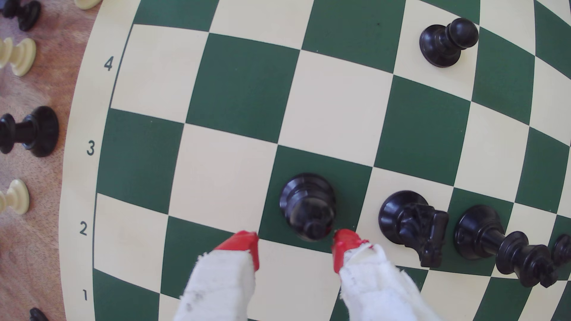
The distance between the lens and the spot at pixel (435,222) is 10.4 centimetres.
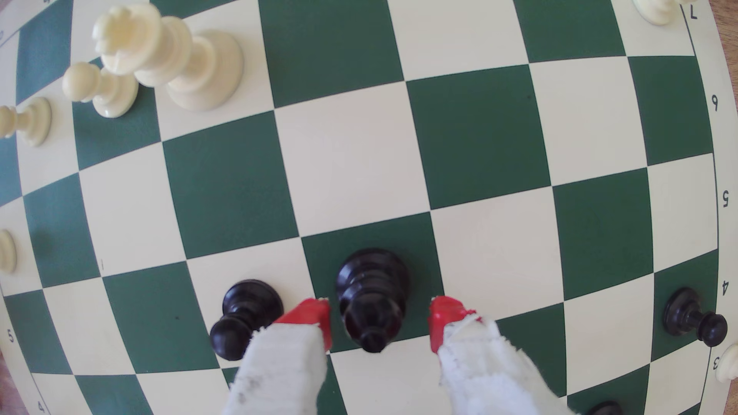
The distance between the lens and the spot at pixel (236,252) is 13.1 centimetres.
